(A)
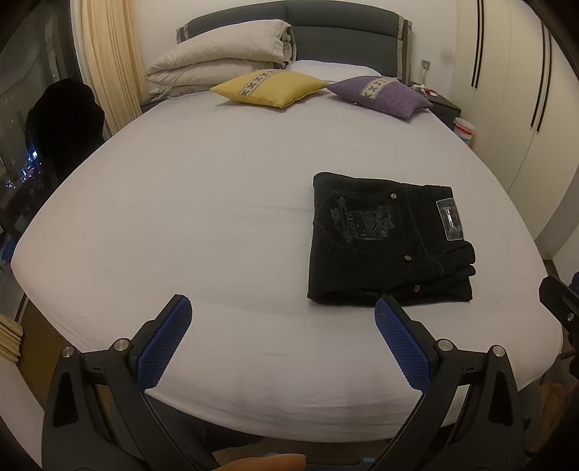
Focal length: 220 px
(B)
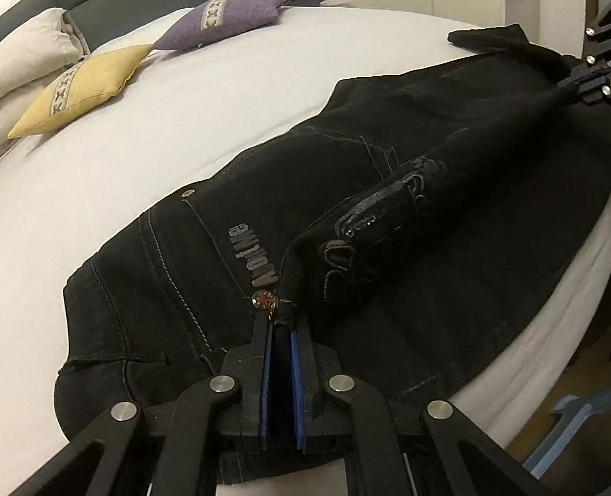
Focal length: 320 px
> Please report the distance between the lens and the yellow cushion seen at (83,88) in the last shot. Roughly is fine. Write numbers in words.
sixty-four centimetres
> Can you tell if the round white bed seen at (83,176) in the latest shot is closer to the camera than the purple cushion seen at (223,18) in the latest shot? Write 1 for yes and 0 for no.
1
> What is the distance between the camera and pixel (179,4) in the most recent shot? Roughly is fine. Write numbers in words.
one hundred forty-seven centimetres
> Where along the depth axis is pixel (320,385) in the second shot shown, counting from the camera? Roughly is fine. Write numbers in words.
eight centimetres
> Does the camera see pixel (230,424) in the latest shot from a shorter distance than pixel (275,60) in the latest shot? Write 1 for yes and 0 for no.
1
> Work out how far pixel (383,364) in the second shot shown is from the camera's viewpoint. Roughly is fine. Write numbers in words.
fourteen centimetres
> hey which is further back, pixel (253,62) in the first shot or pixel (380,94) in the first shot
pixel (253,62) in the first shot
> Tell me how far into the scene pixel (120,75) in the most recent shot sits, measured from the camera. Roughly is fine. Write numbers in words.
sixty-nine centimetres
